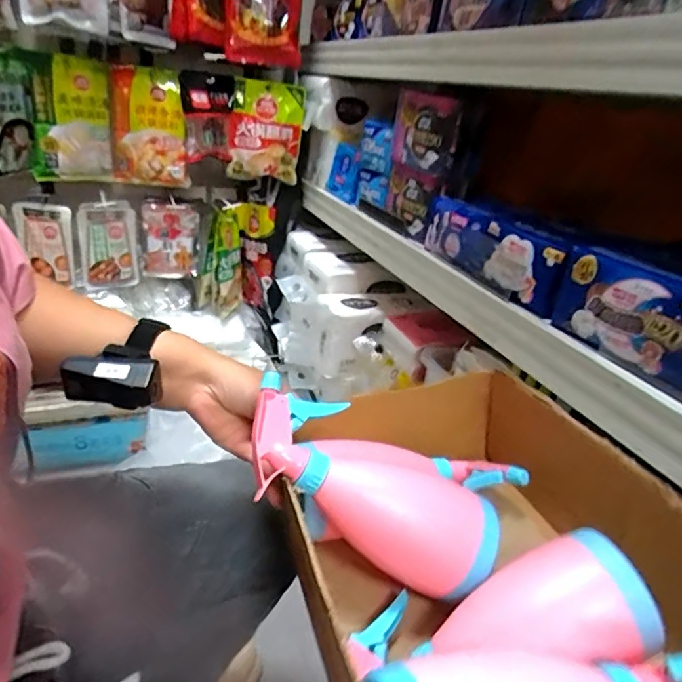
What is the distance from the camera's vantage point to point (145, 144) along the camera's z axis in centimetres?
110.1

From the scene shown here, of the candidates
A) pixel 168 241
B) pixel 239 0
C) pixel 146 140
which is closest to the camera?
pixel 239 0

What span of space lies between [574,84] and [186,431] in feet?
2.861

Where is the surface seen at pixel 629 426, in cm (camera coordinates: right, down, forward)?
(27.5, 8.2, 49.4)

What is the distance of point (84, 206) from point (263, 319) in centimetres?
49.7

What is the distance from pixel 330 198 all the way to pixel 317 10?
0.429 meters

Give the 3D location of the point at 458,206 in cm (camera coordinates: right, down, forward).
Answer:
(17.8, -20.4, 78.4)

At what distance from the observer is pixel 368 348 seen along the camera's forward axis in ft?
3.332

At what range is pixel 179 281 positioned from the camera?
4.244ft

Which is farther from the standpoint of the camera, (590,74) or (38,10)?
(38,10)

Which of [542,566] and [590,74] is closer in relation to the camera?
[542,566]

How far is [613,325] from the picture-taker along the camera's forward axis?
20.80 inches

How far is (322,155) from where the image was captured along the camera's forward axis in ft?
3.854

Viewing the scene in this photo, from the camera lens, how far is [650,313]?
1.608 feet

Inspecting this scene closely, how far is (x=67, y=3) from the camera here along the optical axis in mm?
890

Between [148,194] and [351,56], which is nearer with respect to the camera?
[351,56]

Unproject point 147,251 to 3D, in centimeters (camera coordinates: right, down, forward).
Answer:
(-46.2, -21.3, 123.5)

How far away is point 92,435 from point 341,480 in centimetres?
97.5

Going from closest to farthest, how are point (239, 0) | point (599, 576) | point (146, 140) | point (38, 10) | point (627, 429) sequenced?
point (599, 576)
point (627, 429)
point (38, 10)
point (239, 0)
point (146, 140)

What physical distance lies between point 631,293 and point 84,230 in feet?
3.339

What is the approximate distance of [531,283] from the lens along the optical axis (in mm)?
628

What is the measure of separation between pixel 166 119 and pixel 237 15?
0.809 feet

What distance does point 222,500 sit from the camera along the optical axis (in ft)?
1.740
